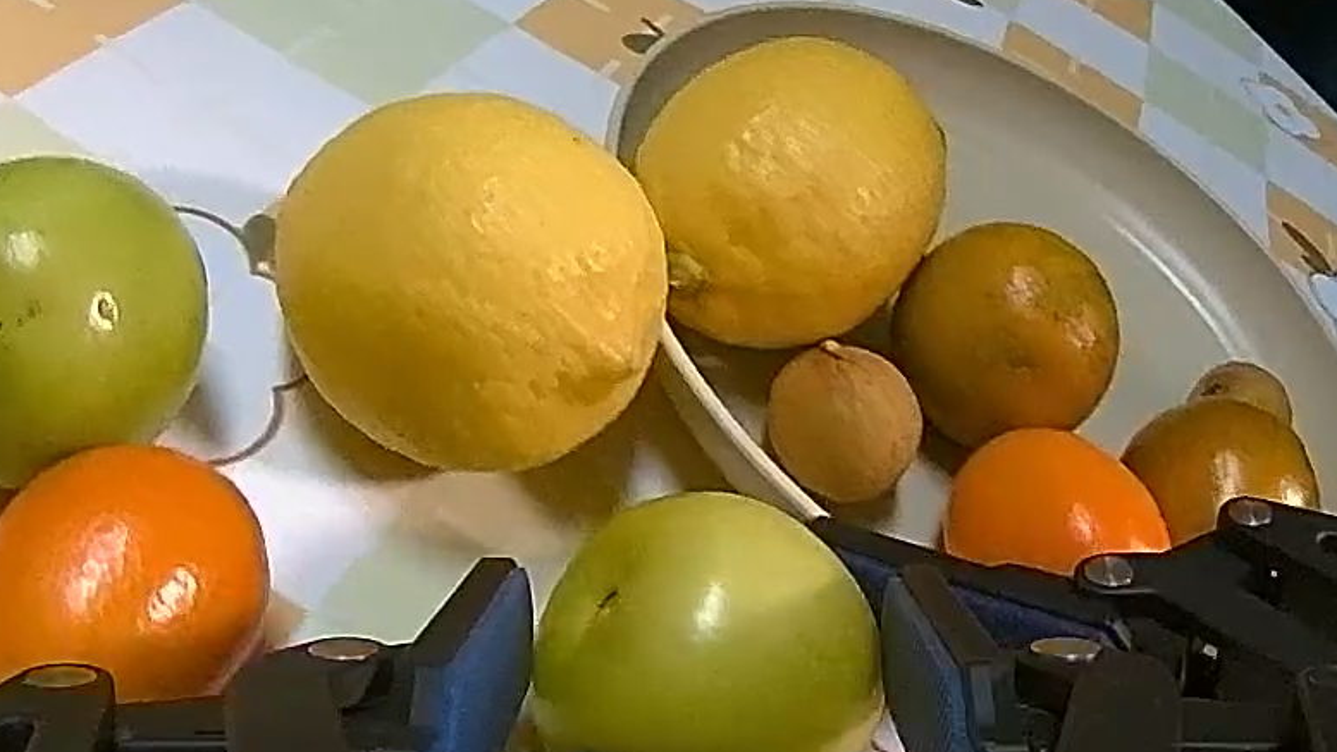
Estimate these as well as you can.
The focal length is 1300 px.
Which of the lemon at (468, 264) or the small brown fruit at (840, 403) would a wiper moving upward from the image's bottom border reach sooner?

the small brown fruit

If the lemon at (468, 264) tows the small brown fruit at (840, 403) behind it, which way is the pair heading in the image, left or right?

left

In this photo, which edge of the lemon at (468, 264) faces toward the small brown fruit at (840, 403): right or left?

right

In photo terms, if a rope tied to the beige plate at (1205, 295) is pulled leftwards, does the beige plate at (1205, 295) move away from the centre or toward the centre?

toward the centre

